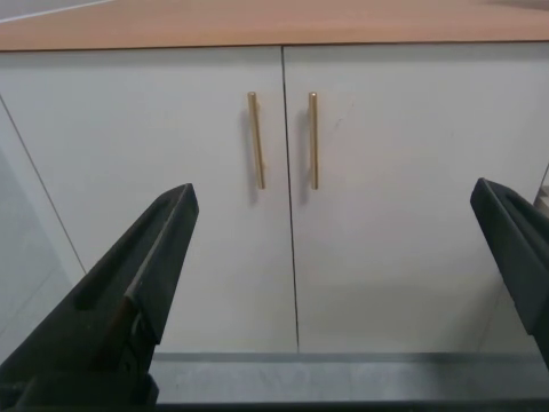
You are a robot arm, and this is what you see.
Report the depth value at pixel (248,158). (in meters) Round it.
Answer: The depth is 0.57 m.
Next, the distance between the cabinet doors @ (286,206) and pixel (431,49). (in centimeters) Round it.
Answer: They're about 31 cm apart.
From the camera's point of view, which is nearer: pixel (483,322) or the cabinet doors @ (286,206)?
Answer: The cabinet doors @ (286,206).
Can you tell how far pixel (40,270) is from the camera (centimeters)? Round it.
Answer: Its depth is about 67 cm.
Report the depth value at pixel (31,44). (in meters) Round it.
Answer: The depth is 0.50 m.
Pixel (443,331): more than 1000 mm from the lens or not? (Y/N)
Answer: N
